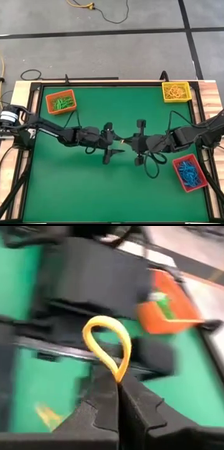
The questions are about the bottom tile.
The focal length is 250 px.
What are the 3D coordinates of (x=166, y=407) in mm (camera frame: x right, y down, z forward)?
(15, 20, 73)

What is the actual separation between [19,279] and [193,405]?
1.216ft

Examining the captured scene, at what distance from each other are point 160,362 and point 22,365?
0.672ft

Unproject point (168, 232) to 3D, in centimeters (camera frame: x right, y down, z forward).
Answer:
(84.7, -160.7, 391.2)

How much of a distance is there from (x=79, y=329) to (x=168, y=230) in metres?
4.27

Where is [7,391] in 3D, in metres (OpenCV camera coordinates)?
(-0.065, 0.033, 0.151)

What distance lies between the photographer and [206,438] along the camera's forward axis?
0.130 ft

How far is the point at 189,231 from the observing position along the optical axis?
14.522 feet

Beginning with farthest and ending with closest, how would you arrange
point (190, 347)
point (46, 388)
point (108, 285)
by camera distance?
point (190, 347) > point (46, 388) > point (108, 285)

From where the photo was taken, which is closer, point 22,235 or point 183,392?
point 183,392

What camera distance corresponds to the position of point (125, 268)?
14.1 centimetres

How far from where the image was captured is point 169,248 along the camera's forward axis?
351.2cm

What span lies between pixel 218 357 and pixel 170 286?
7.39 inches

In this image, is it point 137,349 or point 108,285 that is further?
point 137,349

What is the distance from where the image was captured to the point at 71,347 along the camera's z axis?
18.8 centimetres

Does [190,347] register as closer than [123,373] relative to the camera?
No

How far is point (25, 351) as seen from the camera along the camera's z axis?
341 mm

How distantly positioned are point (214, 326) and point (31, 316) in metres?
0.54

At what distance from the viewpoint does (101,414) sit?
6.7 centimetres

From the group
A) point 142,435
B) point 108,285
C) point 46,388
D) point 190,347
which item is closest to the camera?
point 142,435

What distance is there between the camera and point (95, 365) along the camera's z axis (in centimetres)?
19.7

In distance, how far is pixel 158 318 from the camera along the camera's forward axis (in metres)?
0.48

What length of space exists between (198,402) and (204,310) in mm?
2520
